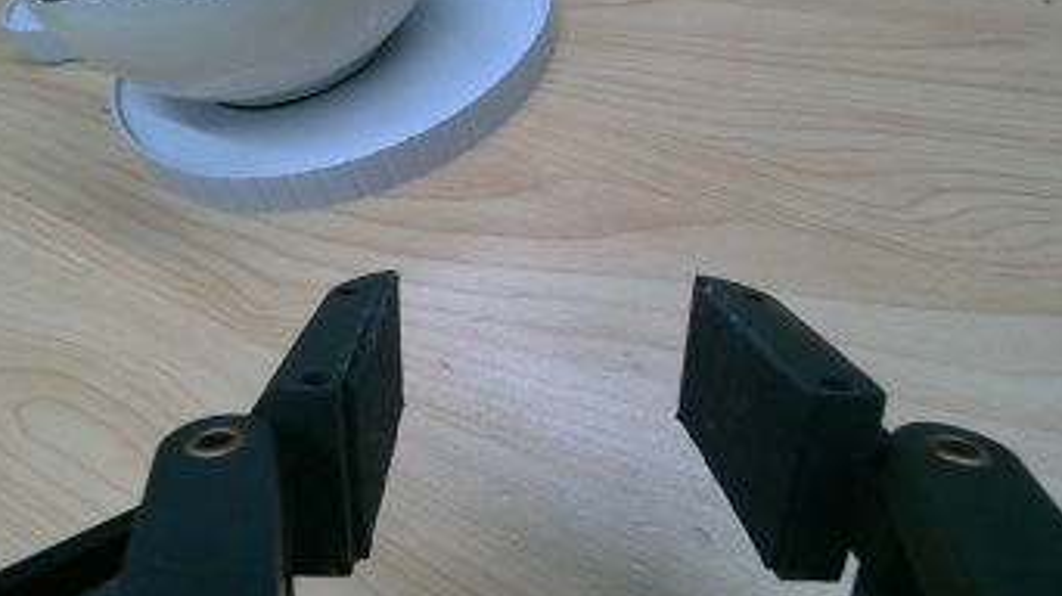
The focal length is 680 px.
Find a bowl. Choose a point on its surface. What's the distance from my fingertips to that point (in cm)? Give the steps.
Where the fingertips would meet: at (542, 343), depth ≈ 11.2 cm
Bowl: at (222, 10), depth ≈ 17.1 cm
Ahead = object depth - fingertip depth = 17.1 - 11.2 = 5.9 cm
Right of the fingertips ≈ -7.7 cm
Down from the fingertips ≈ -8.1 cm
Distance = sqrt(ahead^2 + right^2 + down^2) = sqrt(5.9^2 + (-7.7)^2 + (-8.1)^2) = 12.6 cm
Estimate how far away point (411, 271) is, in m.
0.192
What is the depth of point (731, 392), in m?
0.091
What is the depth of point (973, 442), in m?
0.069
